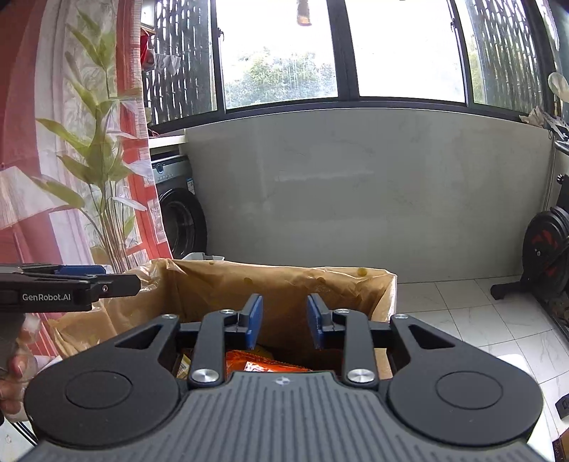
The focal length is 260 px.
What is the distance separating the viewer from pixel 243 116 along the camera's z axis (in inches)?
53.87

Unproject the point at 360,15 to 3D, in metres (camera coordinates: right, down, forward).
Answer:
(0.437, -1.239, 1.072)

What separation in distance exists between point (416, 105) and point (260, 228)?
1117 millimetres

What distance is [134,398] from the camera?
4.3cm

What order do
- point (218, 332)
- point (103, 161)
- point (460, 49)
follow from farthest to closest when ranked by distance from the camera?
point (460, 49) > point (103, 161) > point (218, 332)

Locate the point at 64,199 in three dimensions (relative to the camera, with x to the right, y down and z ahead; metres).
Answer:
(-0.520, -0.083, 0.473)

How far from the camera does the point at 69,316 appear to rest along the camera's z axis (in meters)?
0.20

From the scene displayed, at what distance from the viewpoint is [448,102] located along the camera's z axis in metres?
1.16

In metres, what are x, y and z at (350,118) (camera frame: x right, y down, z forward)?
(0.336, -0.572, 1.194)

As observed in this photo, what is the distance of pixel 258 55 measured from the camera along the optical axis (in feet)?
4.18

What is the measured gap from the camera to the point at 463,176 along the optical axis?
45.99 inches

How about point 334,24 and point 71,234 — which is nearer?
point 71,234

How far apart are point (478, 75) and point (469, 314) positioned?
1.38 meters

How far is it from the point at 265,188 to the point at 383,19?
48.53 inches

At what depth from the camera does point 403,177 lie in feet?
4.09

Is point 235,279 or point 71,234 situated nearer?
point 235,279

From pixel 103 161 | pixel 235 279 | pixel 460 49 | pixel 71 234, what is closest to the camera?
pixel 235 279

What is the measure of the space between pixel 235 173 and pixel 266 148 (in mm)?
226

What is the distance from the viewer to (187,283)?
327mm

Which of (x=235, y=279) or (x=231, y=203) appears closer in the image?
(x=235, y=279)

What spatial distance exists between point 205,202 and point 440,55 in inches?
65.43

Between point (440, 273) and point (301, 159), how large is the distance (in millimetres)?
1067

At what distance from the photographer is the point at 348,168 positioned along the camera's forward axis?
1289 millimetres
